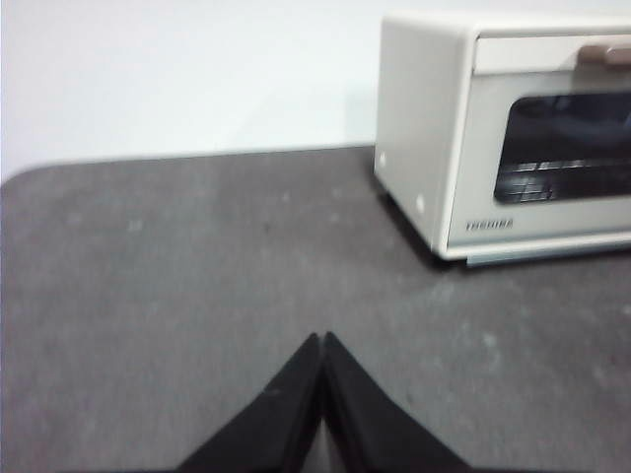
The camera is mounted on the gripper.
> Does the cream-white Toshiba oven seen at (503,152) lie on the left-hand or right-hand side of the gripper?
Right.
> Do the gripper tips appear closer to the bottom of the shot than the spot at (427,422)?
No.
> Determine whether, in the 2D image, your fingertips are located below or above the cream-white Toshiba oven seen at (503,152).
Below.
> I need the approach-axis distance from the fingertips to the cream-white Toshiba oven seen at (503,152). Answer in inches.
9.2 in.
